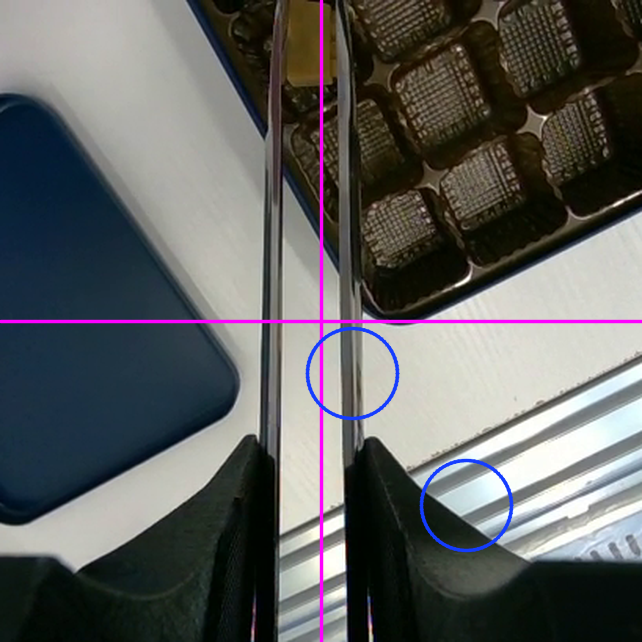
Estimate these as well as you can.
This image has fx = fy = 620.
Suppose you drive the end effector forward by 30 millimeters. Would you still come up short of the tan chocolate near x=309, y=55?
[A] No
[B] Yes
[B] Yes
